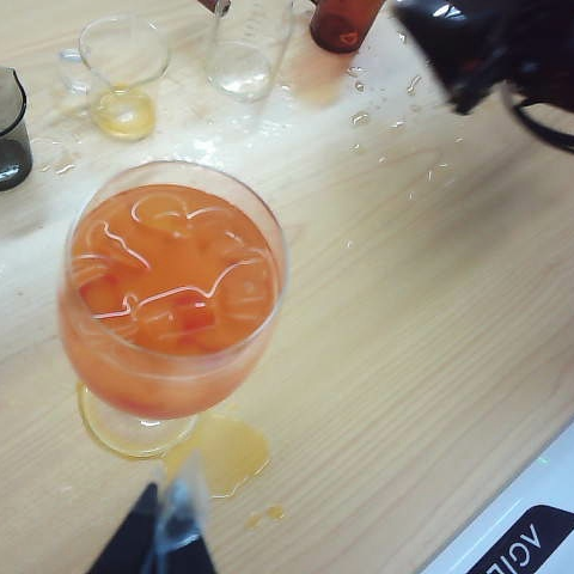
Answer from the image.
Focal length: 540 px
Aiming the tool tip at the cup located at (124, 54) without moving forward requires seven centimetres to the left and three centimetres up.
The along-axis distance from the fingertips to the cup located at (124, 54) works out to forty-one centimetres.
